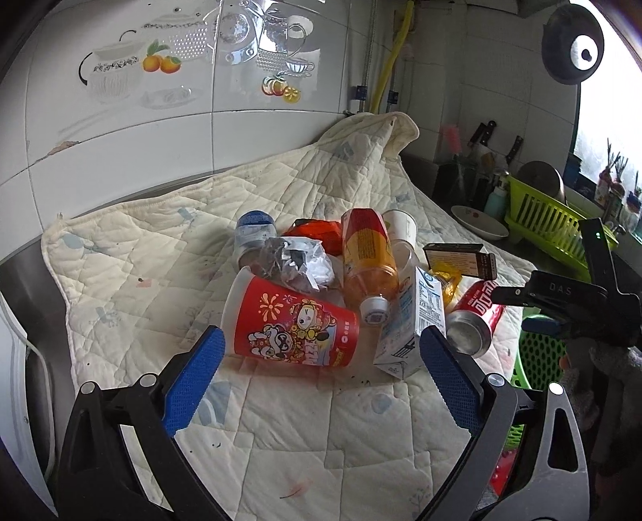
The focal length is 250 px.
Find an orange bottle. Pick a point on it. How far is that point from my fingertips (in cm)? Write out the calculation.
Where the fingertips would meet: at (322, 323), depth: about 13.1 cm
Orange bottle: at (371, 281), depth: about 26.2 cm
Forward = object depth - fingertip depth = 26.2 - 13.1 = 13.1 cm
Right of the fingertips: about 5.2 cm
Down from the fingertips: about -1.1 cm
Straight-line distance = sqrt(forward^2 + right^2 + down^2) = sqrt(13.1^2 + 5.2^2 + (-1.1)^2) = 14.1 cm
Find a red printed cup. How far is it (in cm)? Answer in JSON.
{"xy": [268, 321], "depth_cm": 19.4}
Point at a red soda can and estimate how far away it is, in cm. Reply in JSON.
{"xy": [471, 322], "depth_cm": 22.1}
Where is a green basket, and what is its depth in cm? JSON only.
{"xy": [527, 217], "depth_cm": 50.3}
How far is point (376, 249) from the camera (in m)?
0.28
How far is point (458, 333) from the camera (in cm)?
23.4
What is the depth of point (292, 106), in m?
0.44
